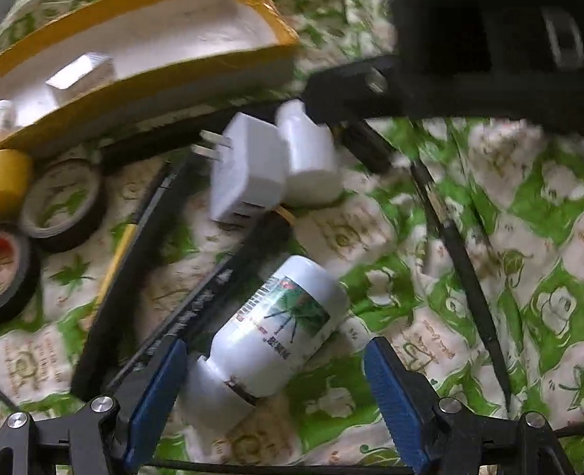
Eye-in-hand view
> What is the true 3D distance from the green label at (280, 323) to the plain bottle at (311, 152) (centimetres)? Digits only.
9.0
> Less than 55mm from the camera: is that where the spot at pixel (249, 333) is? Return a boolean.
false
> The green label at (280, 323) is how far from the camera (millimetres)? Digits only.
111
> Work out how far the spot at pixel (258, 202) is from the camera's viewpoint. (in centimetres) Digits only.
14.4
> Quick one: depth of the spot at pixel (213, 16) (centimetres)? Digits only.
26.9
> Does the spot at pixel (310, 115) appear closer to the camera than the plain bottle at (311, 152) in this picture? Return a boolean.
true
